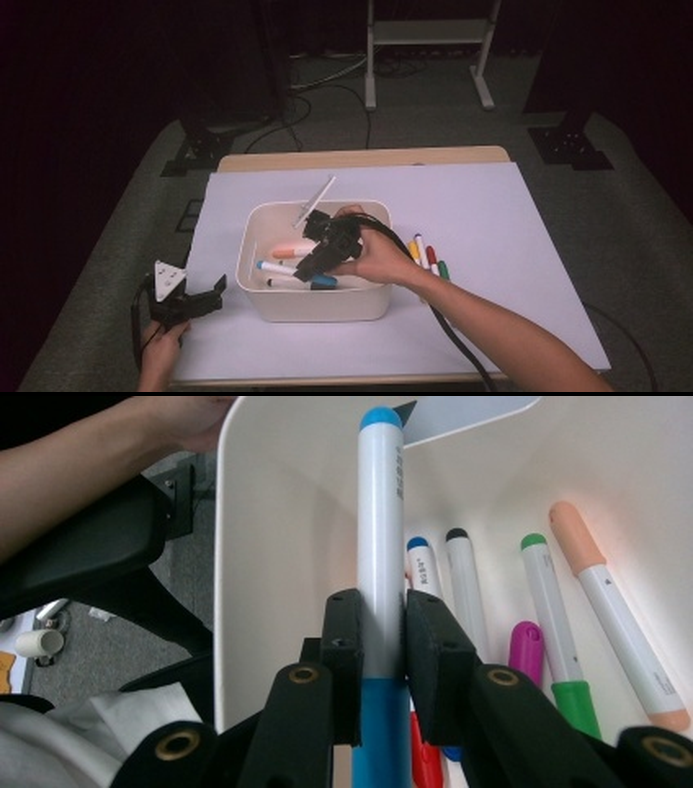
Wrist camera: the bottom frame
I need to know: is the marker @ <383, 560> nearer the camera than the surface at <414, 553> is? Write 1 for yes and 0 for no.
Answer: 1
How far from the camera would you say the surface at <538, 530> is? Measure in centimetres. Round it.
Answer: ~22 cm
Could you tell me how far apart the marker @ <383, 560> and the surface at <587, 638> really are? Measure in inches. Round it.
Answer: ~6 in
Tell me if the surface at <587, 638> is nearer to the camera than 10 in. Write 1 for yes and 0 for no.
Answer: 1
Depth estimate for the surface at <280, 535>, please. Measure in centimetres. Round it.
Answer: ~15 cm
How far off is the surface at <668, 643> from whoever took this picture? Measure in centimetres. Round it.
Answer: ~18 cm
